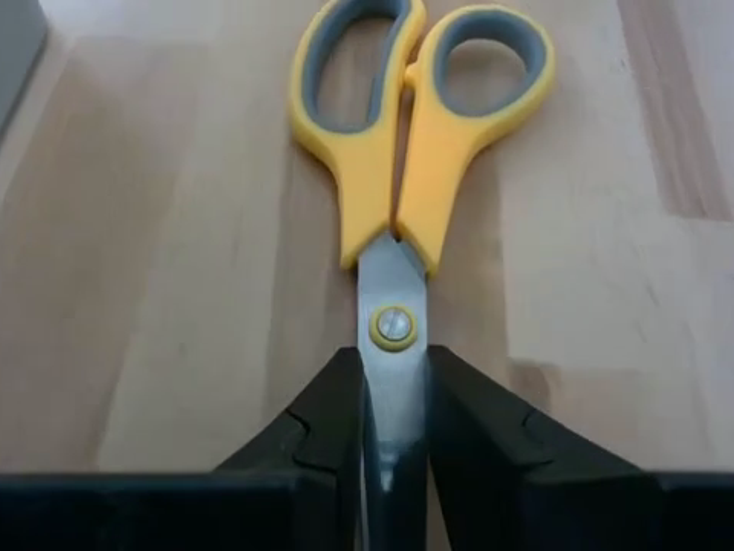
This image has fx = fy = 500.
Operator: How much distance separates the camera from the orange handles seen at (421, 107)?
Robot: 4.9 in
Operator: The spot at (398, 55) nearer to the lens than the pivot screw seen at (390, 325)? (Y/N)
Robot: N
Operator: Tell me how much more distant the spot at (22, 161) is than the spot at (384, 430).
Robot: 1.3 in
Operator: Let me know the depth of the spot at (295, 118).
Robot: 5.0 in
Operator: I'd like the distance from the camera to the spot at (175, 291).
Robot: 4.5 in
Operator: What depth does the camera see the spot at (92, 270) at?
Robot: 4.6 in
